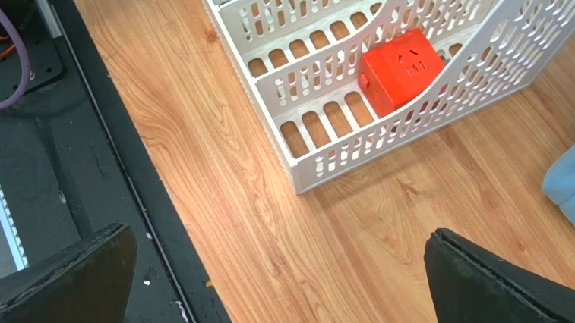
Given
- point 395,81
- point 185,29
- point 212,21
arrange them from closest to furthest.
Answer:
point 395,81
point 212,21
point 185,29

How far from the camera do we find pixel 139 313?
0.44 m

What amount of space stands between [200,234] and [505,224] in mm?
284

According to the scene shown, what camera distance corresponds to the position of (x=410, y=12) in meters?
0.42

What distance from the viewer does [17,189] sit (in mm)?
488

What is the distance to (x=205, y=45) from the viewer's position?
0.53 metres

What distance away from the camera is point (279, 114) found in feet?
1.61

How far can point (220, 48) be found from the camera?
20.84 inches

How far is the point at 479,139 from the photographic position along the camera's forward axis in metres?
0.47

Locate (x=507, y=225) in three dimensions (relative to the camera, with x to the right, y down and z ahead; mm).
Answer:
(201, 59, 448)

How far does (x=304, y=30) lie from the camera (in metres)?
0.53

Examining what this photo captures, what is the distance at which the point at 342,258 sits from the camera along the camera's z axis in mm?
449

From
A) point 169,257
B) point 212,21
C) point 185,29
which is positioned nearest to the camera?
point 169,257

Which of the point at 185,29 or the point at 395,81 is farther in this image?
the point at 185,29

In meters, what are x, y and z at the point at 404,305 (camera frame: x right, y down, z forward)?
(0.104, 0.128, 0.432)

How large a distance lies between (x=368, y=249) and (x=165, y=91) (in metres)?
0.26

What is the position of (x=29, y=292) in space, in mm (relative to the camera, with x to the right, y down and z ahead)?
(-49, 25, 90)

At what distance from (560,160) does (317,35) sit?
0.27m

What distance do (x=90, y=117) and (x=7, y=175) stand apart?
10.2 centimetres

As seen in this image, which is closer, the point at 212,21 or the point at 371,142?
the point at 371,142

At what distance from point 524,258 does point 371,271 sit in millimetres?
137

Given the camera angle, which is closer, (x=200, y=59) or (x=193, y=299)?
(x=193, y=299)

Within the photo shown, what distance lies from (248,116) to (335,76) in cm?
9.7
